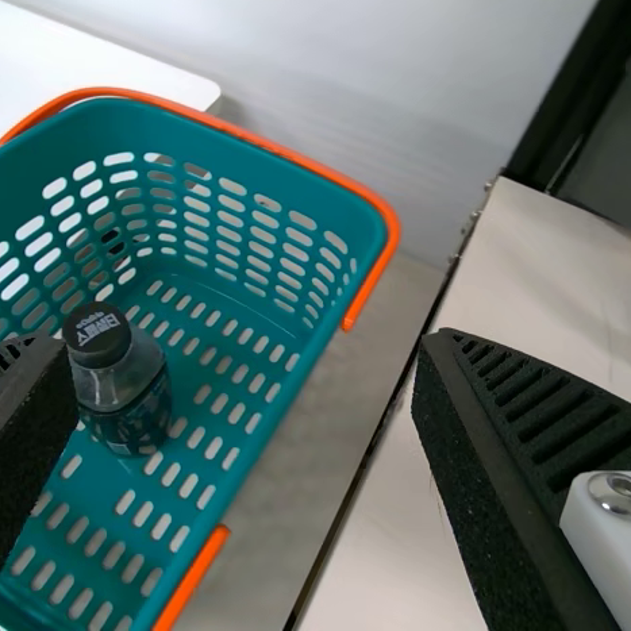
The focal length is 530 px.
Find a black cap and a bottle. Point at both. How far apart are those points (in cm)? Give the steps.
Black cap: pixel (97, 334), depth ≈ 31.8 cm
Bottle: pixel (115, 360), depth ≈ 32.4 cm
Offset across the image ≈ 1.8 cm
Depth offset = 32.4 − 31.8 = 0.6 cm
Distance = √(offset across the image² + depth offset²) = √(1.8² + 0.6²) = 1.9 cm
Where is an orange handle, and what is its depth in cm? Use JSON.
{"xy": [104, 91], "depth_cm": 40.1}
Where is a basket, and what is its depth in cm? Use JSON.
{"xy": [134, 202], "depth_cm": 47.4}
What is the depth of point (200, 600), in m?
0.387
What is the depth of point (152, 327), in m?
0.512
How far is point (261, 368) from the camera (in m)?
0.497
